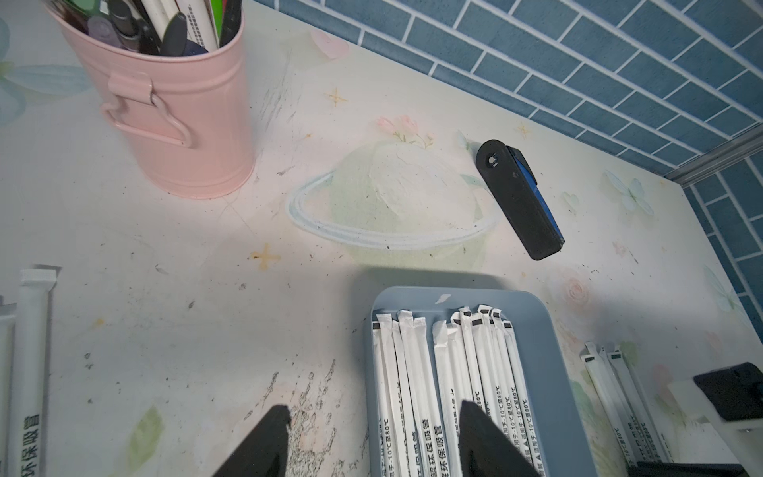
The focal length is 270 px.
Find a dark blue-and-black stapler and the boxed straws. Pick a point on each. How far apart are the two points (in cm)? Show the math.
Dark blue-and-black stapler: pixel (519, 201), depth ~ 34.1 cm
Boxed straws: pixel (422, 372), depth ~ 22.7 cm
Offset in the image plane ~ 21.4 cm
Depth offset = 34.1 - 22.7 = 11.4 cm
Distance = sqrt(offset in the image plane**2 + depth offset**2) = sqrt(21.4**2 + 11.4**2) = 24.2 cm
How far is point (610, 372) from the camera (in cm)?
31.9
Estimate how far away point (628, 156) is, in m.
0.591
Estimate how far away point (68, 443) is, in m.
0.155
